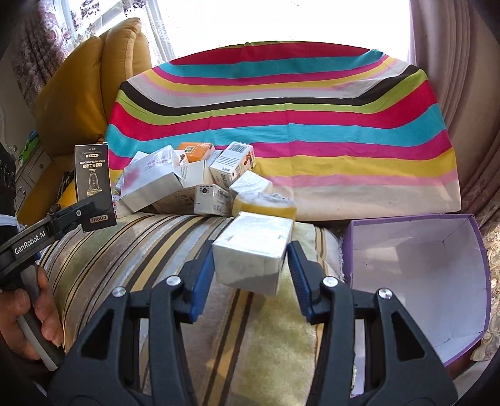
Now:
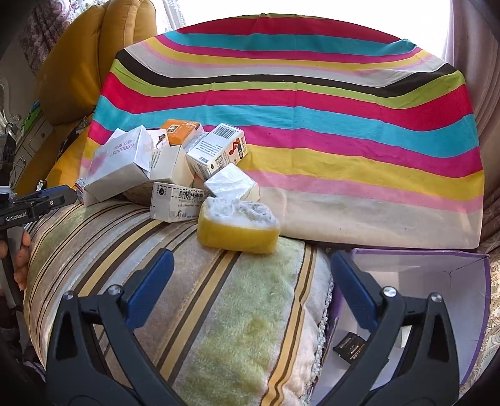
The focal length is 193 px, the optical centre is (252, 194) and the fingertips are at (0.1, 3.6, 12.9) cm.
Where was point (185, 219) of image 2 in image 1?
[220, 214]
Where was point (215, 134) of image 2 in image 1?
[230, 150]
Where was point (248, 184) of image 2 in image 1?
[265, 183]
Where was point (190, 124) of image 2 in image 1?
[204, 144]
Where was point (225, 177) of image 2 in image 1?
[246, 181]
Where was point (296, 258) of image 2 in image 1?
[311, 231]
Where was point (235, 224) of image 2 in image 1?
[266, 205]
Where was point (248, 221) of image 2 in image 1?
[273, 203]
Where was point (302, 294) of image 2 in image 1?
[322, 253]
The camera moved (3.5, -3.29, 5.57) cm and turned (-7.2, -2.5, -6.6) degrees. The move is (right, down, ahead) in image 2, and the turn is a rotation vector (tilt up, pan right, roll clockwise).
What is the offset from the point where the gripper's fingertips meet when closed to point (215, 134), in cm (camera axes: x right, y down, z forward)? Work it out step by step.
Same point in image 1: (230, 150)
Lens distortion: small
Without the rotation = (230, 150) rotated by (7.2, 2.5, 6.6) degrees = (245, 122)
Shift in x = 245 - 215 = 30 px
Pixels from centre = 245 - 252 = -7 px
Depth = (focal length × move right - pixels from centre × move ahead) / shift = (193 × 3.5 - (-7) × 5.57) / 30 = (675.5 - (-38.99)) / 30 = 714.49 / 30 = 23.8 cm
Right of the camera ≈ -4.9 cm
Down from the camera ≈ -7.8 cm
From the fingertips = (right, down, depth) - fingertips = (-4.9, -7.8, 23.8) - (0.1, 3.6, 12.9) = (-5.0, -11.4, 10.9) cm
Would the fingertips close on that exact spot? no
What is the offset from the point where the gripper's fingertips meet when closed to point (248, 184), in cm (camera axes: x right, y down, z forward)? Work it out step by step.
Same point in image 1: (265, 183)
Lens distortion: small
Without the rotation = (265, 183) rotated by (7.2, 2.5, 6.6) degrees = (276, 160)
Shift in x = 276 - 248 = 28 px
Pixels from centre = 276 - 252 = 24 px
Depth = (focal length × move right - pixels from centre × move ahead) / shift = (193 × 3.5 - 24 × 5.57) / 28 = (675.5 - 133.68) / 28 = 541.82 / 28 = 19.4 cm
Right of the camera = (x - centre x) × depth / focal length = (248 - 252) × 19.4 / 193 = -0.4 cm
Down from the camera = (y - centre y) × depth / focal length = (184 - 194) × 19.4 / 193 = -1.0 cm
From the fingertips = (right, down, depth) - fingertips = (-0.4, -1.0, 19.4) - (0.1, 3.6, 12.9) = (-0.5, -4.6, 6.5) cm
Would the fingertips close on that exact spot? no
